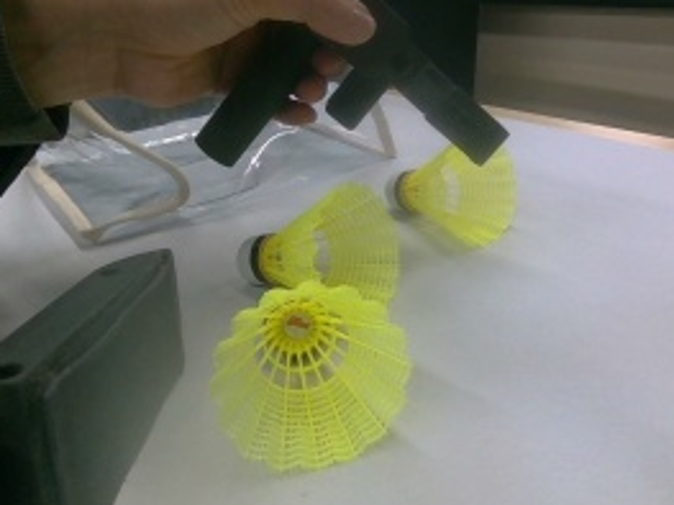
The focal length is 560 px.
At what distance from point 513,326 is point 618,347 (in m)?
0.044

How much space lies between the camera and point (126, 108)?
553 millimetres

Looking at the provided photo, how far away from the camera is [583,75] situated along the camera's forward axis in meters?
1.624

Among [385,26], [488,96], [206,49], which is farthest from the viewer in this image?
[488,96]

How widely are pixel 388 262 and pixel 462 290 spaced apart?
4.0cm

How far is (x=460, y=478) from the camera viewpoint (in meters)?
0.181

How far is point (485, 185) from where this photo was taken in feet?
1.114

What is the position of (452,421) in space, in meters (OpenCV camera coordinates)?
(0.043, 0.062, 0.203)

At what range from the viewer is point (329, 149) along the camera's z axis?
491mm

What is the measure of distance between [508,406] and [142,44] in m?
0.202

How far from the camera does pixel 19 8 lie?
21.3 centimetres

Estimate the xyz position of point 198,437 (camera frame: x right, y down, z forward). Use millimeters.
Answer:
(-50, 67, 210)

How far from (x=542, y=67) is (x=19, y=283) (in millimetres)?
1741

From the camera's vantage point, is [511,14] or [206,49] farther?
[511,14]

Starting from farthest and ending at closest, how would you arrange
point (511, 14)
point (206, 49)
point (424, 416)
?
point (511, 14), point (206, 49), point (424, 416)

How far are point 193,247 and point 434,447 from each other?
0.684 feet

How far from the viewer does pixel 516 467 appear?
7.14 inches

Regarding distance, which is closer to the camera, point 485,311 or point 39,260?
point 485,311

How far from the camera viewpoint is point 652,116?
4.952 ft

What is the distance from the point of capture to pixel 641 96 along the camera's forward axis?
1.510m

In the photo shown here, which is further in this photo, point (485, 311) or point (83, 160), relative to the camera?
point (83, 160)

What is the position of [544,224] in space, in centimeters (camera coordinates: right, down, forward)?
(12.8, -1.7, 33.2)
